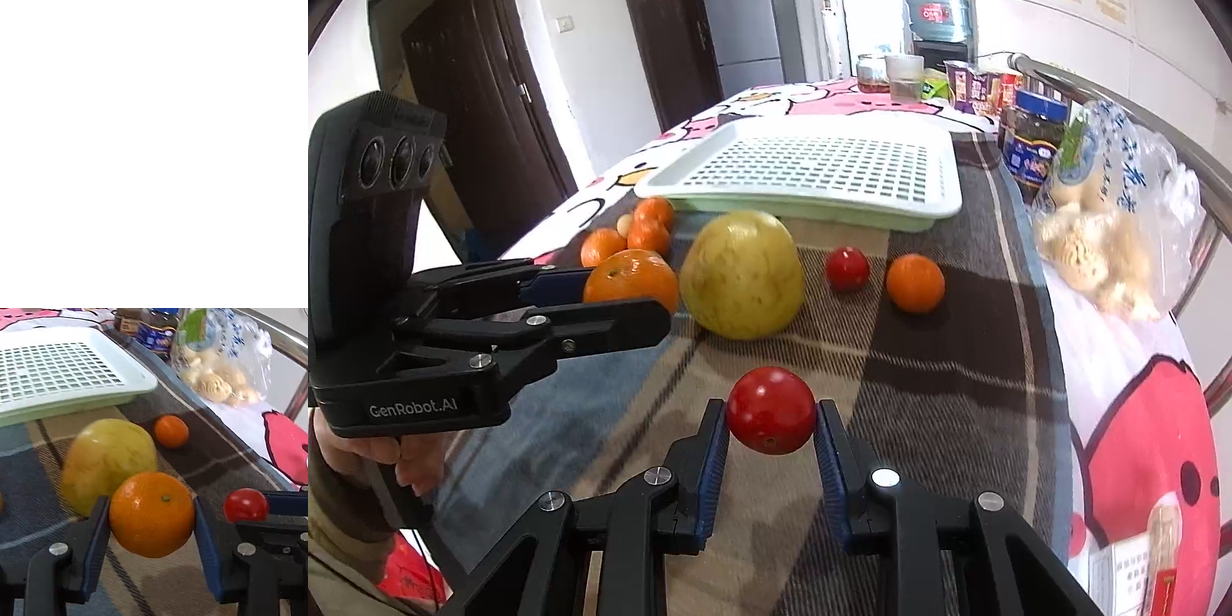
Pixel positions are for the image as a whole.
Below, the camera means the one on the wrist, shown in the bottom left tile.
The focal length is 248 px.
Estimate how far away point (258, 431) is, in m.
0.36
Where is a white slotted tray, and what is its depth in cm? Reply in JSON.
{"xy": [26, 374], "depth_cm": 31.5}
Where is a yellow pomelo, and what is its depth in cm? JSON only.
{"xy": [110, 460], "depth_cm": 15.7}
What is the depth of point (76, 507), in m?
0.17
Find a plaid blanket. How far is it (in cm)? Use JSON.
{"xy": [26, 523], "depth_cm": 16.8}
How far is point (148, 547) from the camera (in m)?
0.10
